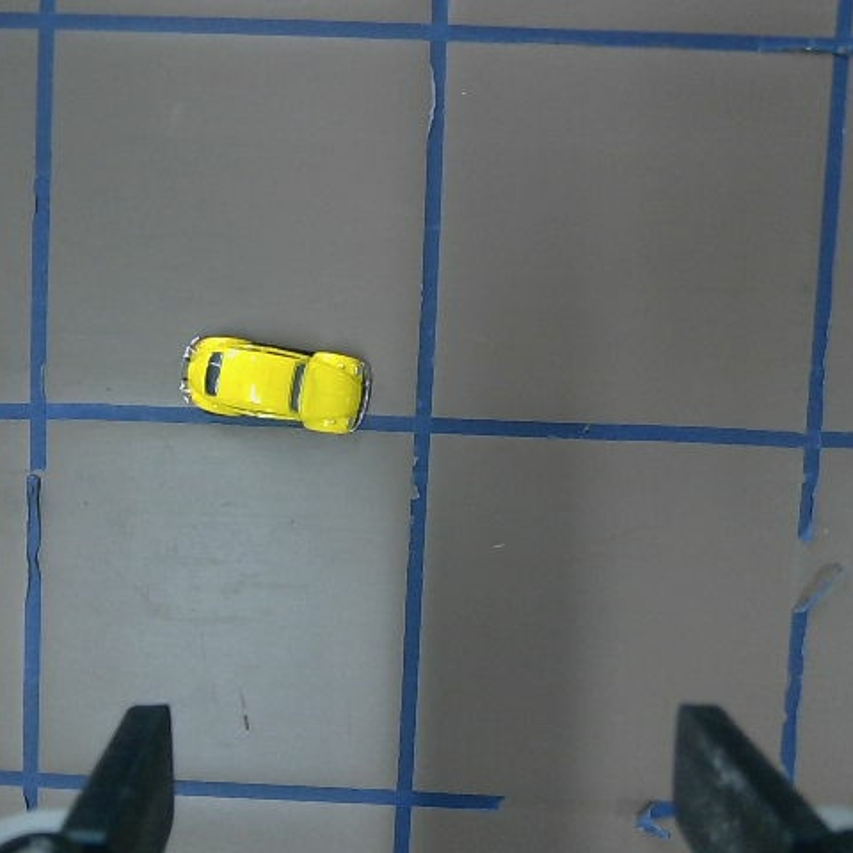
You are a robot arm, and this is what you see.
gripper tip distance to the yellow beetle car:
13 inches
